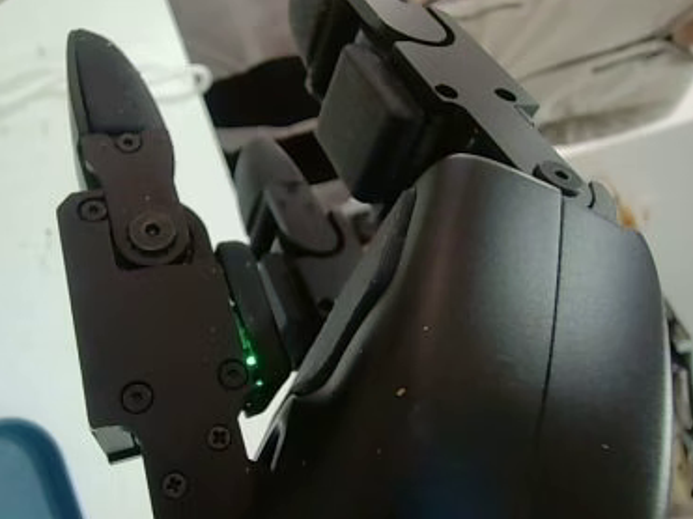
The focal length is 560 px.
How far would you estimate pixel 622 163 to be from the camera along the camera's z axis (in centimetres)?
317.3

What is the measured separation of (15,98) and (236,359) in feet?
0.977

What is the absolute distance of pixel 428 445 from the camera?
6.0 cm

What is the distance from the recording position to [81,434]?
28.5 cm

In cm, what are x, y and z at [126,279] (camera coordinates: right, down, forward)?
(-3.1, 0.3, 7.6)

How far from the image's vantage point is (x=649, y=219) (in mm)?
3186

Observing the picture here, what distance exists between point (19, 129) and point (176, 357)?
0.284 meters

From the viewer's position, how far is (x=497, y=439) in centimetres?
6.2

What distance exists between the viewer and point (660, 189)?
3110mm

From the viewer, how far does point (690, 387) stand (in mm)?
3275

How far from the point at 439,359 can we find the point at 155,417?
36 millimetres

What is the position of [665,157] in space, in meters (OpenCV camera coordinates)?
(1.571, -0.501, 3.055)

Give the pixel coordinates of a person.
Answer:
(622, 4)

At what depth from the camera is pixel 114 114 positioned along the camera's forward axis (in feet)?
0.291
